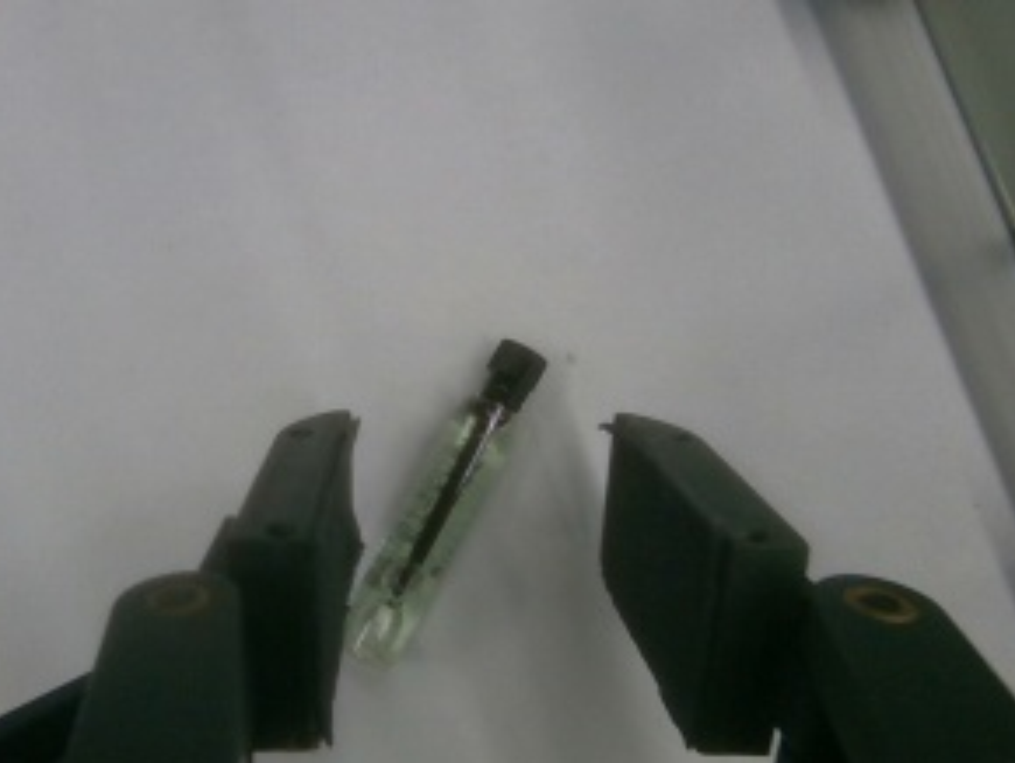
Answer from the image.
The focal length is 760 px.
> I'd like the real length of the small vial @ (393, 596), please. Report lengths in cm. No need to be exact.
5
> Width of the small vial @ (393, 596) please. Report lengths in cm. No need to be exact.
1
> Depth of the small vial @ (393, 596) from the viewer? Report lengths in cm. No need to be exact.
12
